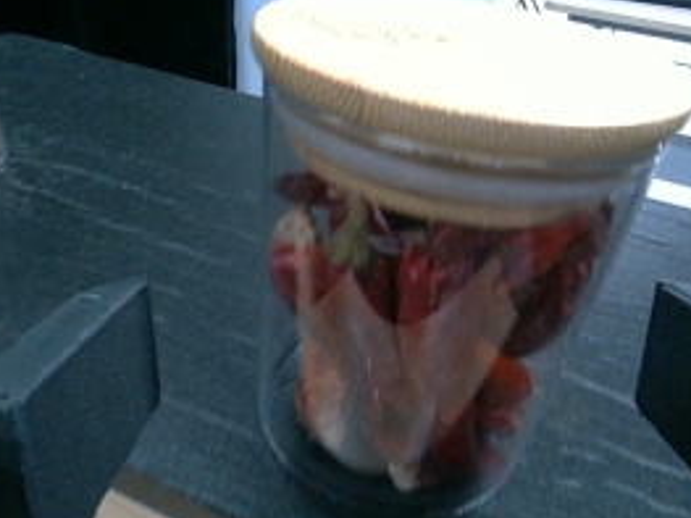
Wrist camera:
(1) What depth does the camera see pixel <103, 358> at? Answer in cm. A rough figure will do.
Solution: 8 cm.
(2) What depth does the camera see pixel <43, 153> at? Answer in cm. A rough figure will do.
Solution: 22 cm.
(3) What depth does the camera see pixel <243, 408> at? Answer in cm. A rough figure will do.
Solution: 14 cm.
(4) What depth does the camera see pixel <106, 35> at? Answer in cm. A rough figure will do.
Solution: 147 cm.
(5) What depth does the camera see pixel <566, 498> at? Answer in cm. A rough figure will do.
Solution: 13 cm.
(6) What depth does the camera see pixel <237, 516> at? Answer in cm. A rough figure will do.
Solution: 12 cm.
